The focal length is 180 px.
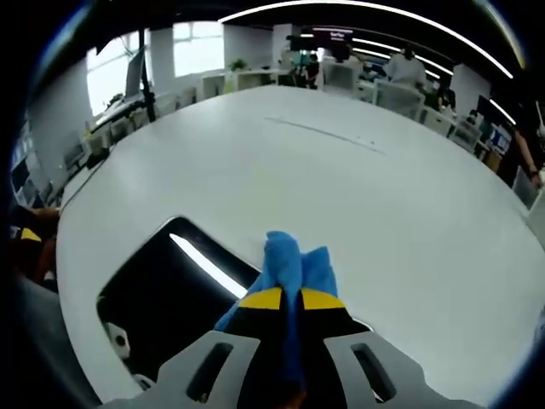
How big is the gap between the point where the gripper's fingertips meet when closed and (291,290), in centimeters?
2.9

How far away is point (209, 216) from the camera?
7.25 inches

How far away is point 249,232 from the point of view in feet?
0.562

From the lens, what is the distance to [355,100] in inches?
27.76

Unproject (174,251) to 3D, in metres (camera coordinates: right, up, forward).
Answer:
(-0.100, -0.040, 0.145)

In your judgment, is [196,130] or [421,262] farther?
[196,130]

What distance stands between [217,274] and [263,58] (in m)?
6.403

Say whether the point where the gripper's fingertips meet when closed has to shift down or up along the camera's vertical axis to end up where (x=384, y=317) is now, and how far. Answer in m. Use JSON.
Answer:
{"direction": "down", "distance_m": 0.034}

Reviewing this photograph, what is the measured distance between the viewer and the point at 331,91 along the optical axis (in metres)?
1.593

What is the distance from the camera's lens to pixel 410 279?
0.434 feet

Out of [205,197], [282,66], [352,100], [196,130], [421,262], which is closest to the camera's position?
[421,262]

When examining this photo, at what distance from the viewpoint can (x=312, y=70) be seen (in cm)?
290.9

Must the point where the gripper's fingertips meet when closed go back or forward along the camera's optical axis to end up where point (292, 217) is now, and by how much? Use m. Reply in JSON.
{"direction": "forward", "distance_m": 0.058}

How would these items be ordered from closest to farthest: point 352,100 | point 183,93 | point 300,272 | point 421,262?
1. point 300,272
2. point 421,262
3. point 352,100
4. point 183,93

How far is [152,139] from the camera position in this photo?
360 millimetres

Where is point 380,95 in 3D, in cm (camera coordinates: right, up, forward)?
(82.2, 94.8, 111.3)

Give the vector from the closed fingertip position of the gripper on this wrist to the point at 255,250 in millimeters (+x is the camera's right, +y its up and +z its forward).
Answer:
(-34, 18, 29)

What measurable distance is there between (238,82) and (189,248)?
3.733 m

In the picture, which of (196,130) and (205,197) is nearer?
(205,197)

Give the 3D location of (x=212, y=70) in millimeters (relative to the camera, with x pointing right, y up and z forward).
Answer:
(-1878, 3793, 3587)

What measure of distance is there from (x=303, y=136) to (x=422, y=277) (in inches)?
12.08

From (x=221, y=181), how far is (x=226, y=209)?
5.4 centimetres

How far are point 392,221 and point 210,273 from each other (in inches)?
7.78

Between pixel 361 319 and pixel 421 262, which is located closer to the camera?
pixel 361 319

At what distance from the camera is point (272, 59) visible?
4442mm

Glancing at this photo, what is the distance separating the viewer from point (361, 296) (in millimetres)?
127

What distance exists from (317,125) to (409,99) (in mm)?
1273
